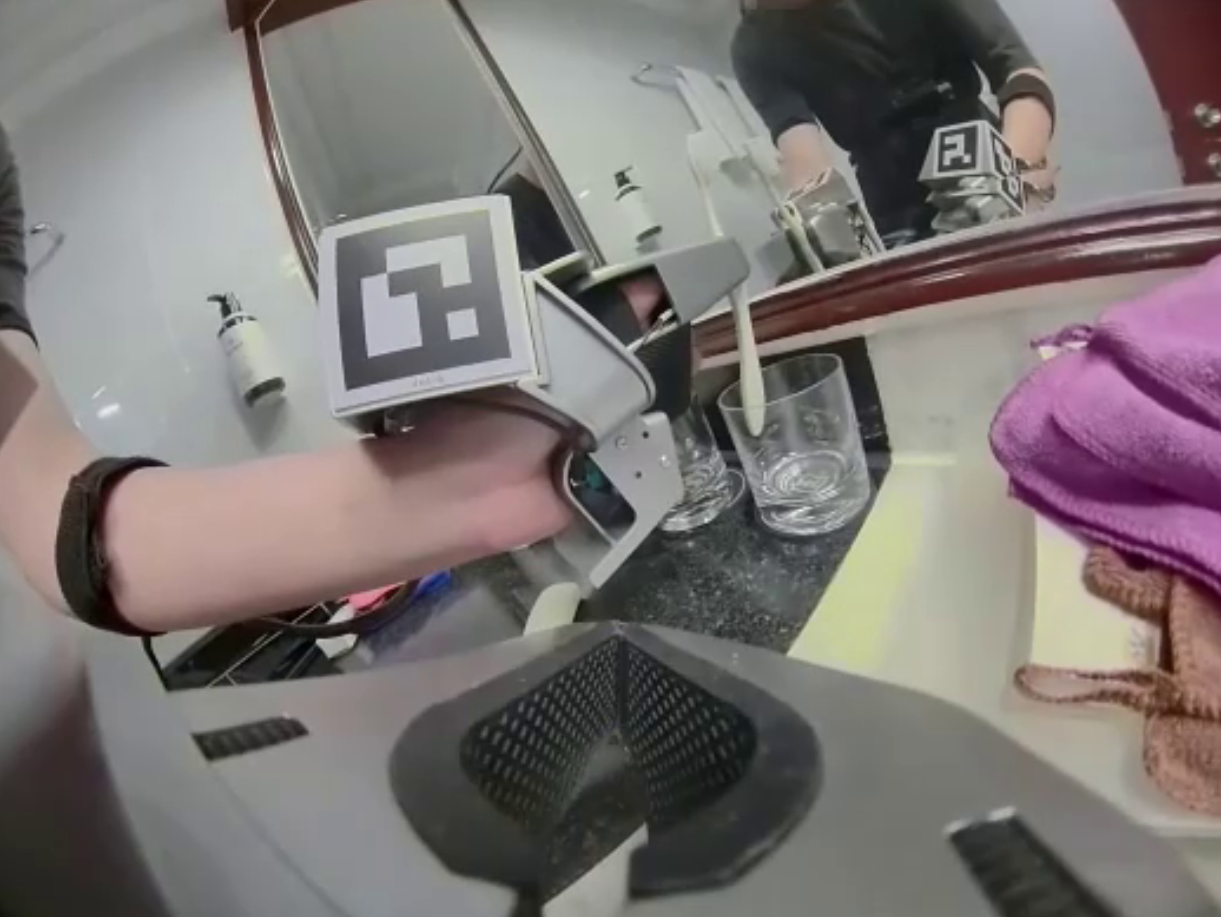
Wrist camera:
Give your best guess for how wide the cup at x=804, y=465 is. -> 2.8 inches.
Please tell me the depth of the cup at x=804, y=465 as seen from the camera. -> 7.5 inches.
